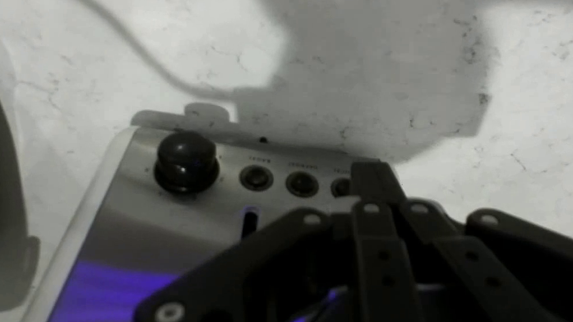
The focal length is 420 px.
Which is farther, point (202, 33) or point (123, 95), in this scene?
point (123, 95)

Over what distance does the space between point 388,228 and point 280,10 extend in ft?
0.407

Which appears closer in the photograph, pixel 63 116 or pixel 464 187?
pixel 63 116

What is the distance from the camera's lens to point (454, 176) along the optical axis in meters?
0.272

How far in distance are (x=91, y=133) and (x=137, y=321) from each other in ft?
0.672

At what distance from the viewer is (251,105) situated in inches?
9.43

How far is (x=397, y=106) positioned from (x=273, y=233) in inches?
5.69

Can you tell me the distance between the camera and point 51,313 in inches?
5.98

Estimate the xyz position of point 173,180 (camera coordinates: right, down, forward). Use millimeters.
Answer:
(-51, 9, 194)

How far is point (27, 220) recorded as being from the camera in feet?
1.088

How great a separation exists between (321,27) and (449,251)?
0.135 meters

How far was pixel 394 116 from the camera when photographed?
0.783 ft

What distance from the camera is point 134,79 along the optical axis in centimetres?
23.0

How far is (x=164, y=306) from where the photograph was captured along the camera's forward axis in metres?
0.089

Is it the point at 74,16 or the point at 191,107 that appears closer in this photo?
the point at 74,16

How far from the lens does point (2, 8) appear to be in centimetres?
20.3

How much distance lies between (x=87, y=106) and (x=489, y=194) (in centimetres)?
25.8

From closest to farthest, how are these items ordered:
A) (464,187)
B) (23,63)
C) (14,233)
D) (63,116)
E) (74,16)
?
(74,16) < (23,63) < (63,116) < (464,187) < (14,233)

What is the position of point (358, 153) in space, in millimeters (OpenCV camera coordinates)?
(45, -5, 262)

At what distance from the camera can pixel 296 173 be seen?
0.214 metres

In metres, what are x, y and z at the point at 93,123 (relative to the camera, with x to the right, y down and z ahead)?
(-0.115, -0.022, 0.255)

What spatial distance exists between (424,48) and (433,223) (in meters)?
0.114

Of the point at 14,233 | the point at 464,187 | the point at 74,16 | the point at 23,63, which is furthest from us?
the point at 14,233
